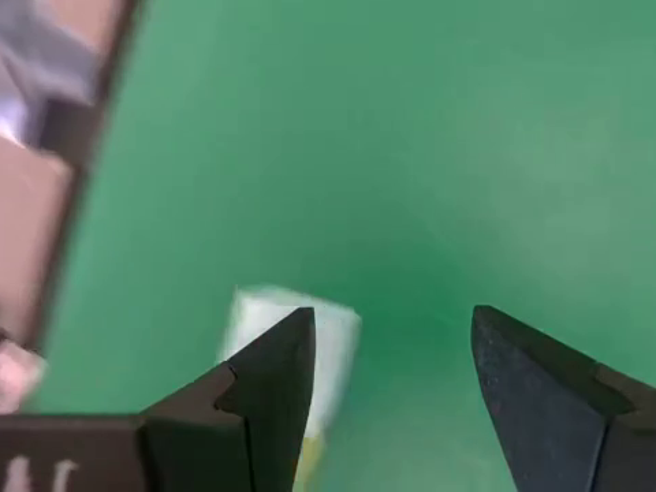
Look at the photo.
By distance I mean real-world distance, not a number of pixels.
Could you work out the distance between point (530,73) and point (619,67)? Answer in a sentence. It's about 2.6 cm.
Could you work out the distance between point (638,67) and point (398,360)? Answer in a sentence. It's about 11.6 cm.
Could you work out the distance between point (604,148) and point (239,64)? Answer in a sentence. It's about 12.3 cm.
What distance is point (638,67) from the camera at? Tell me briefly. Somewhere near 12.9 cm.
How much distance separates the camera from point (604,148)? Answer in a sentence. The depth is 13.0 cm.
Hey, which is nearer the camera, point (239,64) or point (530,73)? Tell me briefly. Point (530,73).
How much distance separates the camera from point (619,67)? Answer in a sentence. It's about 13.0 cm away.
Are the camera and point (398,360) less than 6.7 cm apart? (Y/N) N
